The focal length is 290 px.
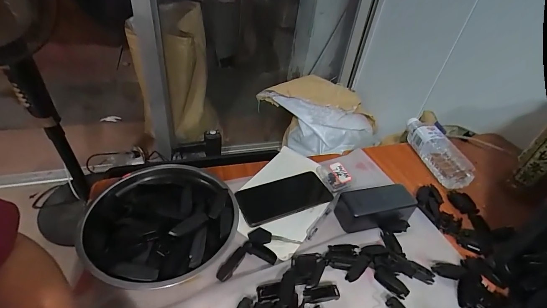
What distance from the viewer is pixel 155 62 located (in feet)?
3.549

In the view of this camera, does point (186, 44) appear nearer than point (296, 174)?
No

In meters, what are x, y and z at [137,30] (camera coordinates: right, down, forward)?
(-0.486, -0.441, 1.021)

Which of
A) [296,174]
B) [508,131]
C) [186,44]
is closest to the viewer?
[296,174]

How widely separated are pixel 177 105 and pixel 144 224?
3.365 feet

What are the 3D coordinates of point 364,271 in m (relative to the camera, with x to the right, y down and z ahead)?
(0.136, 0.174, 0.425)

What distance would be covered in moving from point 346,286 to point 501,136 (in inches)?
24.01

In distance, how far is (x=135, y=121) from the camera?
5.033ft

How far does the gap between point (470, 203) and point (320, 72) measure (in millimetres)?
983

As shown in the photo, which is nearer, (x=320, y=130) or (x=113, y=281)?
(x=113, y=281)

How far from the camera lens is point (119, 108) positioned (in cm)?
157.9

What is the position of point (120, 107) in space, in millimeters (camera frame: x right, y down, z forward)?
(-847, -255, 1579)

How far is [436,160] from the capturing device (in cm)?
61.9

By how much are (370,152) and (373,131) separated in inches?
22.13

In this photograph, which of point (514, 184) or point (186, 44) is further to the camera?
point (186, 44)

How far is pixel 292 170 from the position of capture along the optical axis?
0.556m

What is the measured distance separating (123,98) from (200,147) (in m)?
0.743

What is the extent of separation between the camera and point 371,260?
42.9cm

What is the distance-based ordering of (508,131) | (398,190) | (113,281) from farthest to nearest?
(508,131)
(398,190)
(113,281)

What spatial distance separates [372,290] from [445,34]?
124.8cm

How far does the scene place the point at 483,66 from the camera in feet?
2.674

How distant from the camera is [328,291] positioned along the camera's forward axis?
388mm

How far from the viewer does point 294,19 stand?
1424 millimetres
